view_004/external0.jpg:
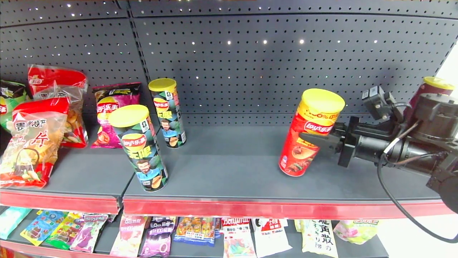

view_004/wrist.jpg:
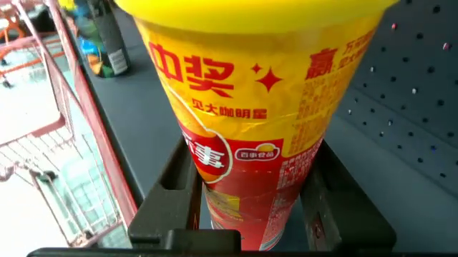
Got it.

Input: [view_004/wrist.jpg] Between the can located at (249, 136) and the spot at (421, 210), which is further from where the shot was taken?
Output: the spot at (421, 210)
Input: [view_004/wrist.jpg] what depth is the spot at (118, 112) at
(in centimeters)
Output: 33.6 cm
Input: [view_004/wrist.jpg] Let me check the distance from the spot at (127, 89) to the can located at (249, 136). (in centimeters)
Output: 35.6 cm
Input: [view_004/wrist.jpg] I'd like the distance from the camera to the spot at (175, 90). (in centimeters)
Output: 6.1 cm
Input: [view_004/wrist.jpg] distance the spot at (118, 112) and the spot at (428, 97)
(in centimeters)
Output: 37.0 cm
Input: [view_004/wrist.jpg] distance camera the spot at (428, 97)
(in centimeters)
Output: 23.8 cm
